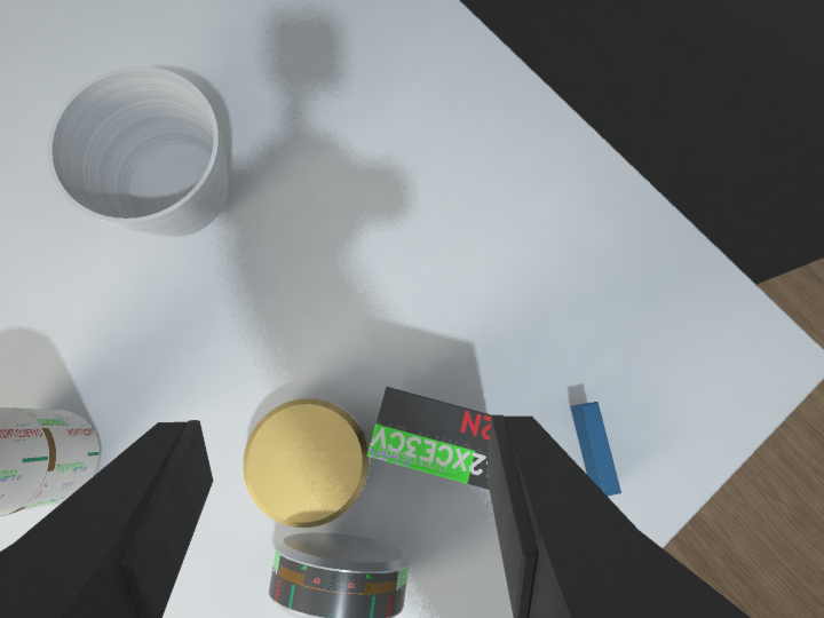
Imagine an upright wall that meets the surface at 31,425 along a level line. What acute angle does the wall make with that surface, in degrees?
0
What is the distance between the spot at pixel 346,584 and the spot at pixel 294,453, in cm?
9.5
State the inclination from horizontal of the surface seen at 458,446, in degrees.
0
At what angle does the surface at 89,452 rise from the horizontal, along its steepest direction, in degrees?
90
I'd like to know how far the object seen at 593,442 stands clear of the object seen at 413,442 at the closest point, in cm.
6.2
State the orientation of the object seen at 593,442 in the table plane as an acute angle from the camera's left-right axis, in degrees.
79
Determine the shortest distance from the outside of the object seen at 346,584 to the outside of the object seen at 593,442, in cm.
13.8
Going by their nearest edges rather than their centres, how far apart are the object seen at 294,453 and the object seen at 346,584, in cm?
0.5
